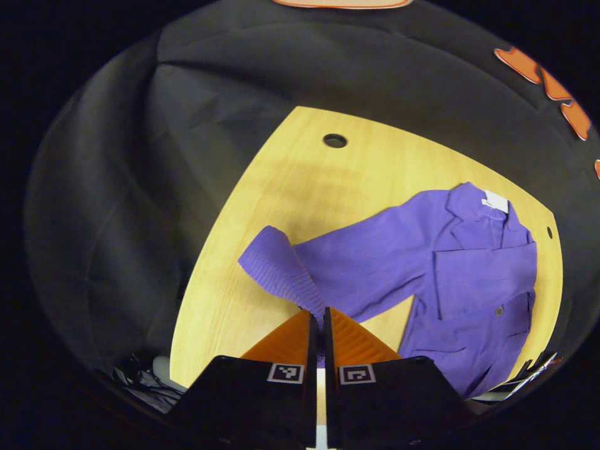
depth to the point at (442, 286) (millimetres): 280
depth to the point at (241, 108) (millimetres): 519
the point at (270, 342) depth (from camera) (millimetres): 91
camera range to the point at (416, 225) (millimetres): 342
